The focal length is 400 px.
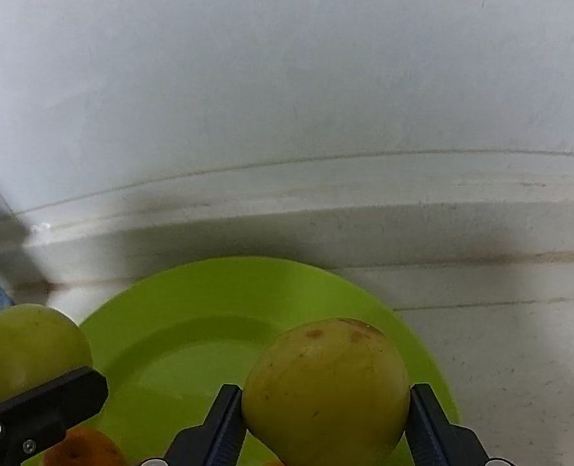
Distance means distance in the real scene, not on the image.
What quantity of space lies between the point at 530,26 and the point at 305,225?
144 millimetres

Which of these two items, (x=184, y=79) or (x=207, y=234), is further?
(x=207, y=234)

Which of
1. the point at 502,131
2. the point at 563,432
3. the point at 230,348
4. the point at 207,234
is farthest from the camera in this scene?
the point at 207,234

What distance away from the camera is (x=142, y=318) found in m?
0.202

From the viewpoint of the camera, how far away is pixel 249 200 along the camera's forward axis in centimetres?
20.4

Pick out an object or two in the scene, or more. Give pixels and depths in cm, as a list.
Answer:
- plate [224, 307]: 19.6 cm
- yellow-green pear [329, 397]: 9.0 cm

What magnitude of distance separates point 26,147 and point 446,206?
236 millimetres

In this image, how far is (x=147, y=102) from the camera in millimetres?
175

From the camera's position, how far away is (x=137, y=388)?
18.3cm

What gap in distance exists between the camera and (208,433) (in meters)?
0.086

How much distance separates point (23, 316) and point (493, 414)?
198 mm

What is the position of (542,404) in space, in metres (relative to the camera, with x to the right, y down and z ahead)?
(0.114, 0.074, 0.137)

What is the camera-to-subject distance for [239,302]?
19.6 centimetres

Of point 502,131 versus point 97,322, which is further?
point 97,322

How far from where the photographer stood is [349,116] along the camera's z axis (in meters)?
0.171

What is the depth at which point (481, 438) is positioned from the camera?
135 mm

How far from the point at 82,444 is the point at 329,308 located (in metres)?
0.128

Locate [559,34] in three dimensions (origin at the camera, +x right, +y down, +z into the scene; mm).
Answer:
(110, -90, 122)
